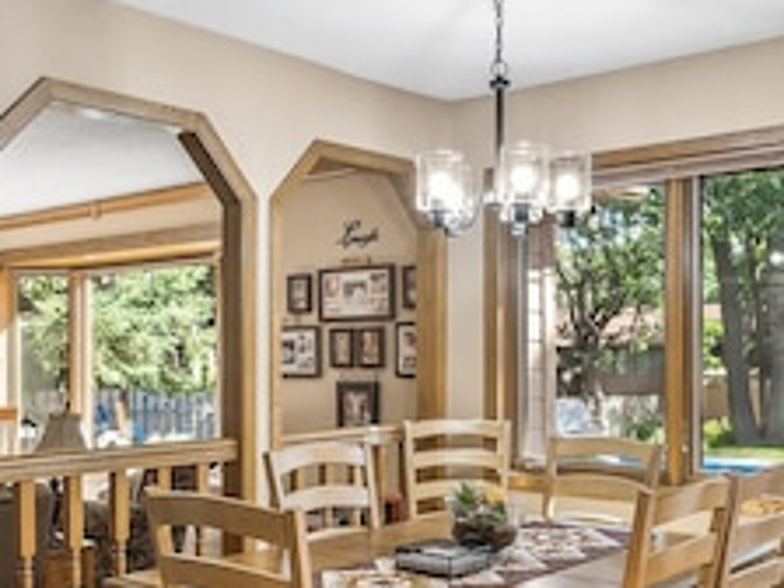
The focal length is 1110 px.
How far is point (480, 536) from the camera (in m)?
3.006
